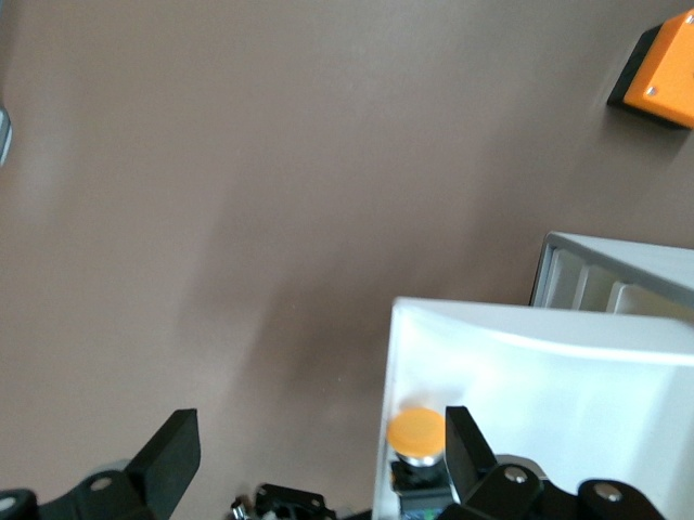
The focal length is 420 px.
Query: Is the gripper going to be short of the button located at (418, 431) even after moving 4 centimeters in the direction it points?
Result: Yes.
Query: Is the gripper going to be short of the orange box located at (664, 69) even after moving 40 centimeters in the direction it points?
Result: No.
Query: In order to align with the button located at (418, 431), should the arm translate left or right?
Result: That's right.
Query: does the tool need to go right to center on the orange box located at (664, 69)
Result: Yes.
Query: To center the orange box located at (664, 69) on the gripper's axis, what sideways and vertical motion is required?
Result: Move 27.9 centimeters to the right and 19.9 centimeters up.
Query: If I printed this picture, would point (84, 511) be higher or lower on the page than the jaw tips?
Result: Point (84, 511) is lower in the picture.
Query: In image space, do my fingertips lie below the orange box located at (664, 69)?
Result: Yes.
